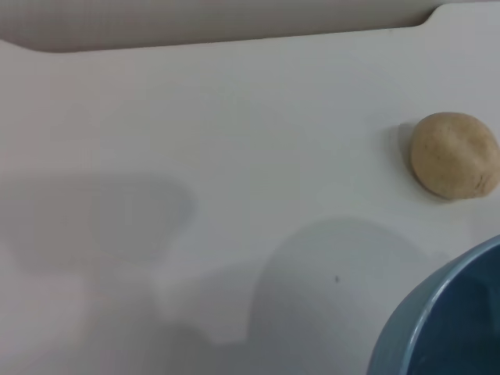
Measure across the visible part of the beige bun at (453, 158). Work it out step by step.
Actual size ≈ 6.1 cm
Edges: (453, 112), (453, 200)
Size in the image = 200 - 112 = 88 px
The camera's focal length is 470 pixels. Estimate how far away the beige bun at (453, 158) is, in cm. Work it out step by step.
Distance from the camera = focal length · actual size / size in the image = 470 · 6.1 / 88 = 32.6 cm
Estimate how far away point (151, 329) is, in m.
0.242
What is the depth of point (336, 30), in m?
0.424
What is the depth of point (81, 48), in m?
0.331
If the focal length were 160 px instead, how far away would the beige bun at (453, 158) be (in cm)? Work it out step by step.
Distance from the camera = focal length · actual size / size in the image = 160 · 6.1 / 88 = 11.1 cm
